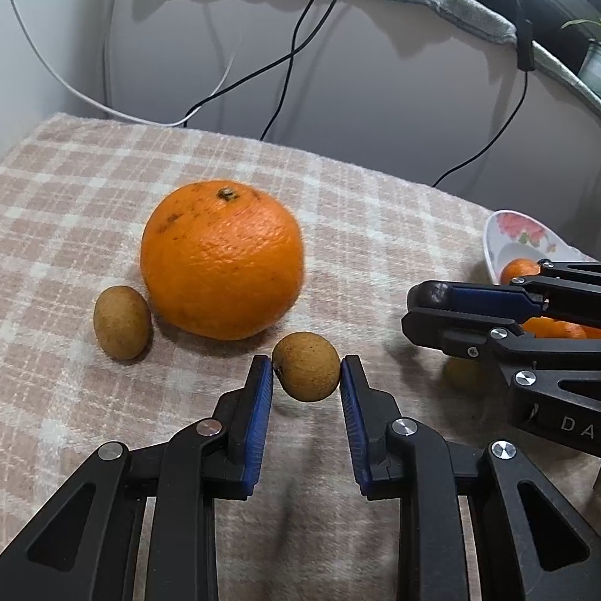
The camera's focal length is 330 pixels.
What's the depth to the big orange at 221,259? Somewhere near 11.3 cm.
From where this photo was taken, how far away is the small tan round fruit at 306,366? I'd estimate 11.1 cm.
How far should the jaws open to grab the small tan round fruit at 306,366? roughly 2.3 cm
